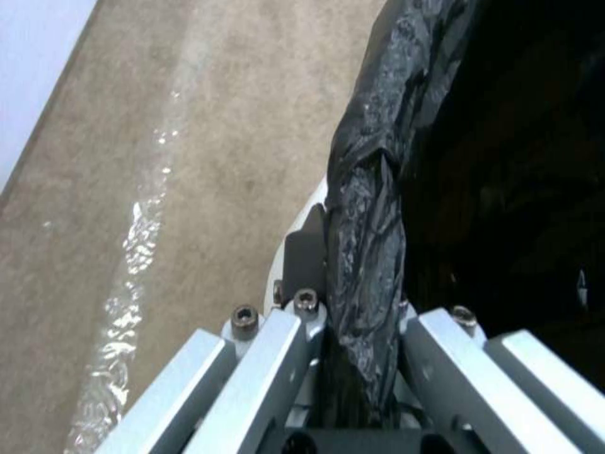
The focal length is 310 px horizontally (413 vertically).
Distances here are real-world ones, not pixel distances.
Q1. Straight-line distance, the point at <75, 361> to the point at <117, 386>? Roughly is fine.
A1. 5 centimeters.

Q2. Given the point at <75, 361> and the point at <63, 51>, return the one closer to the camera.
A2. The point at <75, 361>.

Q3. How far away from the viewer does the point at <278, 220> sit? Roughly is fine.
A3. 47 centimeters.

